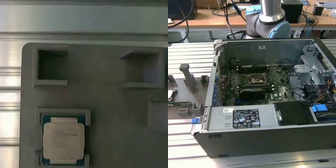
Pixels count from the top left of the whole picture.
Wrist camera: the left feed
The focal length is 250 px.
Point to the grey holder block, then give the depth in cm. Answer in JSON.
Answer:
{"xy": [127, 146], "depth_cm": 28.0}

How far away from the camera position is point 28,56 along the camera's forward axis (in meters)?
0.264

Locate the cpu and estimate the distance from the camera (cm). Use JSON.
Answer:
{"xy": [64, 139], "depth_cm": 25.4}

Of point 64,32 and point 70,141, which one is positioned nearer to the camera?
point 70,141

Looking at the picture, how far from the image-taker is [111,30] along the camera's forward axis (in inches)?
11.32

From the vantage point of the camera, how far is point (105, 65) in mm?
278

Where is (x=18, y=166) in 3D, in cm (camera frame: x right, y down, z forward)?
(-7.3, 9.2, 26.5)

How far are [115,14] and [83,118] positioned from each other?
124 millimetres

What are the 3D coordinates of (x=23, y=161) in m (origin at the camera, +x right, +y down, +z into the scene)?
(-0.066, 0.084, 0.260)

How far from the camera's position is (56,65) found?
0.886 feet

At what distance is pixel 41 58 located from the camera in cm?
26.6

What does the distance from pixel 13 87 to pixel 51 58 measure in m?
0.053

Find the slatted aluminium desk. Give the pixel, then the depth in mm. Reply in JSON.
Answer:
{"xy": [71, 15], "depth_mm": 281}

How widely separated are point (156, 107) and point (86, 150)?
0.087m

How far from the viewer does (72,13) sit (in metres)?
0.281

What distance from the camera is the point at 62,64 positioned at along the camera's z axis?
0.271 metres

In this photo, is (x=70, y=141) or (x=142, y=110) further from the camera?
(x=142, y=110)

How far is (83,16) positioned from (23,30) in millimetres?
69

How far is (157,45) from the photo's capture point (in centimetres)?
29.7
